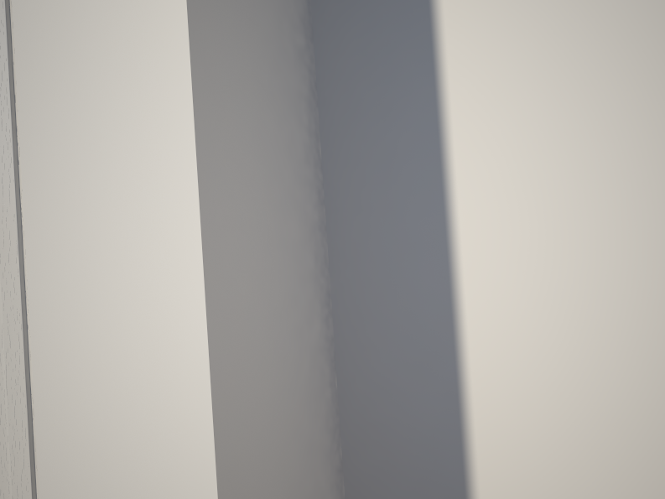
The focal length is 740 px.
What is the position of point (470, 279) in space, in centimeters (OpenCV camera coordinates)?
(13, 3, 70)

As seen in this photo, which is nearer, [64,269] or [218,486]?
[218,486]

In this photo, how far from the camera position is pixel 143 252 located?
0.62 metres

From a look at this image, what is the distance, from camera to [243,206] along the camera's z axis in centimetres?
64

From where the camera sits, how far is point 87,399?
2.10 ft

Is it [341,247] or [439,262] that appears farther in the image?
[341,247]

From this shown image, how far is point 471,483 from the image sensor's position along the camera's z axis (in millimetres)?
688

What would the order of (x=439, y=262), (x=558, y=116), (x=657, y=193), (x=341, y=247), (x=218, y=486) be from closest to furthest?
(x=218, y=486)
(x=657, y=193)
(x=558, y=116)
(x=439, y=262)
(x=341, y=247)

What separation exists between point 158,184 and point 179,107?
63mm

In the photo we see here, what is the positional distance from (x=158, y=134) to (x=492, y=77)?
1.02 feet

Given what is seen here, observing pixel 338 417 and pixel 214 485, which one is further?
pixel 338 417

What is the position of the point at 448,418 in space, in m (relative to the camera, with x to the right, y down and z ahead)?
(0.11, 0.16, 0.70)

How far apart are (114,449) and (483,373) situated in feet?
1.10

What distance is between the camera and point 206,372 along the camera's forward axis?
0.58 metres

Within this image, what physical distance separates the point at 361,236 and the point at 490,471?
0.26 metres

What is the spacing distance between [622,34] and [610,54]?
18 mm

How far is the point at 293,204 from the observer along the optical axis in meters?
0.72

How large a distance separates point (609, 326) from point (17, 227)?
54 cm

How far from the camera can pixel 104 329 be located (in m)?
0.63

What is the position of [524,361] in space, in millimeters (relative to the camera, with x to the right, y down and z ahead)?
(175, 102, 670)

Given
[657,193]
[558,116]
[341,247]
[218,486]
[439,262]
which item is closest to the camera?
[218,486]

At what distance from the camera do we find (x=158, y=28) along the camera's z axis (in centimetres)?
62

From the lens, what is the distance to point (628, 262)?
633 mm
